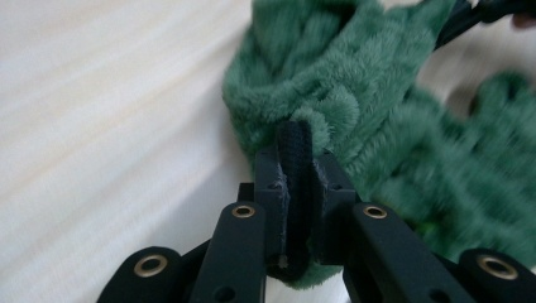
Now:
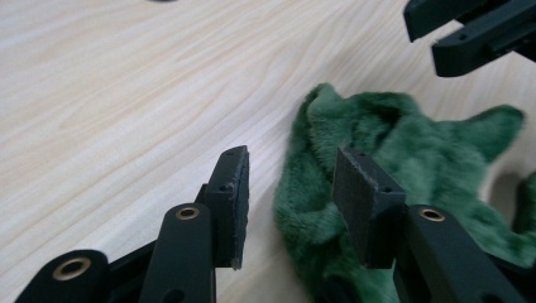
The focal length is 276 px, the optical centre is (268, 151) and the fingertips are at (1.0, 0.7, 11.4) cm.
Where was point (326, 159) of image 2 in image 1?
[274, 60]
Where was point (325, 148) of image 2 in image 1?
[274, 50]
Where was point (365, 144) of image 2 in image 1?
[315, 42]
